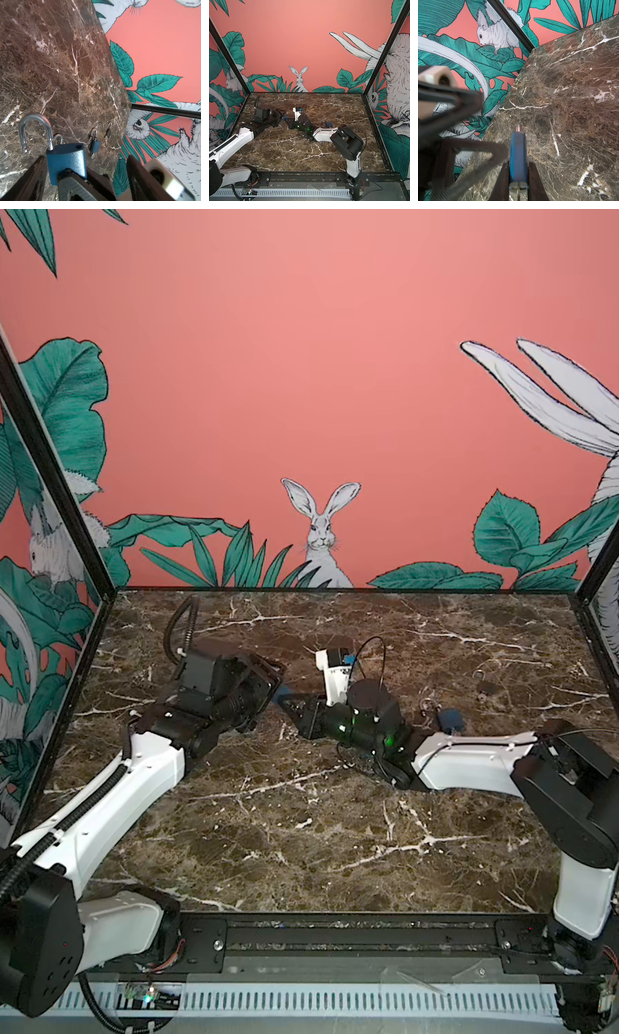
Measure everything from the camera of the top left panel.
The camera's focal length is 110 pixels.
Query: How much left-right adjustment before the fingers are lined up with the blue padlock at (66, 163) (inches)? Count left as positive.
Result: 0.7
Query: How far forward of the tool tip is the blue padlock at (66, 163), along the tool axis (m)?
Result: 0.008
